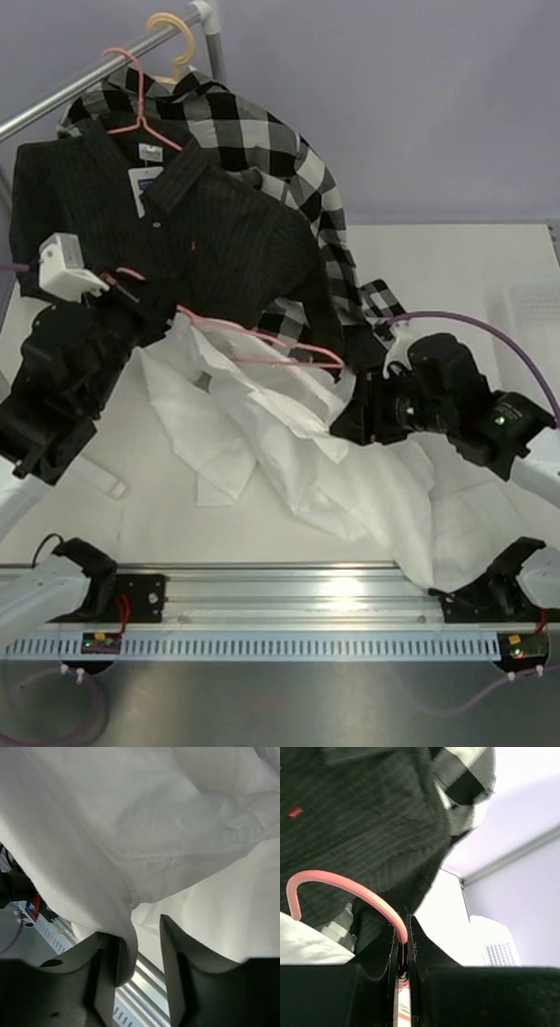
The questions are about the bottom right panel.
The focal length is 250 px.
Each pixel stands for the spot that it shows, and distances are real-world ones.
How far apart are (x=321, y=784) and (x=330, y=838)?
71 millimetres

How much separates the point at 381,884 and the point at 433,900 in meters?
0.452

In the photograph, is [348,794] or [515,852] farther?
[515,852]

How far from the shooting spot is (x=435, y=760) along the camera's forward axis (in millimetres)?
312

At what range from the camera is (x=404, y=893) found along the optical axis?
1.527 feet

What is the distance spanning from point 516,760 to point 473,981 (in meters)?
0.709

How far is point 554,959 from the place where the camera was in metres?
0.792

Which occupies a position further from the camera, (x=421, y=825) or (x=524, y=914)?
(x=524, y=914)

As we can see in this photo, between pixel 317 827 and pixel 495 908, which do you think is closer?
pixel 317 827

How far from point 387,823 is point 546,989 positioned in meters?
0.301

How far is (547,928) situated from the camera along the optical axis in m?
0.830

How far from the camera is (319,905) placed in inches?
15.21

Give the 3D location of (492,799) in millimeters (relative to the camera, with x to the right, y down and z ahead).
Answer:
(203, -246, 723)

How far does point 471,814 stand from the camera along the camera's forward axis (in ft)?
1.158

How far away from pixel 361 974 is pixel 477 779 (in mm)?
342

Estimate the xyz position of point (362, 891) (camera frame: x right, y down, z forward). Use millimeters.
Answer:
(-24, 2, 103)

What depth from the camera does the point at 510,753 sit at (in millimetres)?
602

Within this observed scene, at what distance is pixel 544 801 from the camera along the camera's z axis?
761 millimetres

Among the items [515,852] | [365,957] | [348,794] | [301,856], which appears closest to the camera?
[365,957]

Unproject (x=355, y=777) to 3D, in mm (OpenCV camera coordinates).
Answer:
(-71, -120, 275)

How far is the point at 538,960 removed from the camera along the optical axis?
0.823 metres

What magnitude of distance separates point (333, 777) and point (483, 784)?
18.8cm

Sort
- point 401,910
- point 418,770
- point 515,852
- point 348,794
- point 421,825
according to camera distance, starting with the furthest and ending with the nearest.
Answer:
1. point 515,852
2. point 401,910
3. point 421,825
4. point 348,794
5. point 418,770
